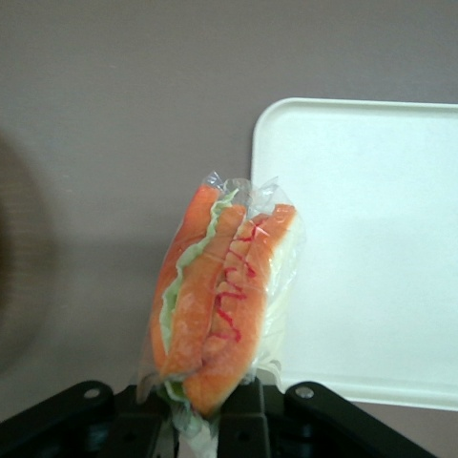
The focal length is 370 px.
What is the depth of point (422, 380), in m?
0.338
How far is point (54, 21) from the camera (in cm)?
33.5
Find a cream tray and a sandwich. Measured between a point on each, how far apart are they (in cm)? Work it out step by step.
Cream tray: pixel (427, 247), depth ≈ 32.6 cm
Sandwich: pixel (218, 305), depth ≈ 12.0 cm
Gap across the image ≈ 17.4 cm
Depth gap = 32.6 − 12.0 = 20.6 cm
Straight-line distance = √(gap across the image² + depth gap²) = √(17.4² + 20.6²) = 27.0 cm
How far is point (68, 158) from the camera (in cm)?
34.7
